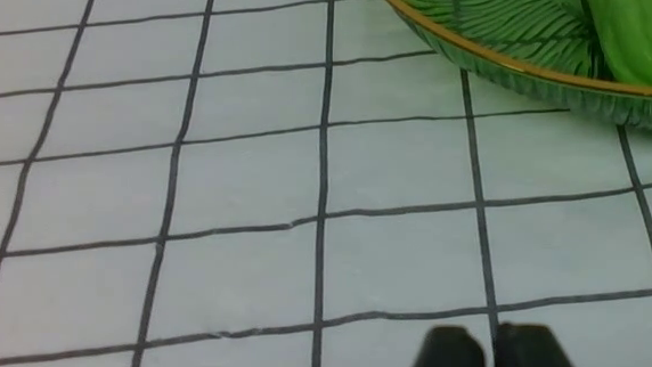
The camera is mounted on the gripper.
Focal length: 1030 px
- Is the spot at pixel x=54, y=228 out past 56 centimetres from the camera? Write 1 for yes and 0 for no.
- 0
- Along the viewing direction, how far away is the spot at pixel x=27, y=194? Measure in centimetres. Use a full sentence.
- The distance between the lens and the spot at pixel x=27, y=194 is 34.4 centimetres.
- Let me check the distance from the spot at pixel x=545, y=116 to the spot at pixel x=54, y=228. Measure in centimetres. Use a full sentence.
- The 3D distance between the spot at pixel x=545, y=116 and the spot at pixel x=54, y=228 comes to 15.7 centimetres.
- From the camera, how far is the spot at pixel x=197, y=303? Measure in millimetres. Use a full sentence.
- The spot at pixel x=197, y=303 is at a depth of 298 millimetres.
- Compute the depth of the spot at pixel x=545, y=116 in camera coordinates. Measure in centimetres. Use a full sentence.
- The distance between the lens and the spot at pixel x=545, y=116 is 32.9 centimetres.
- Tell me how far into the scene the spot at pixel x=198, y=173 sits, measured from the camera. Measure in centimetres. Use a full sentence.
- The spot at pixel x=198, y=173 has a depth from the camera of 33.7 centimetres.
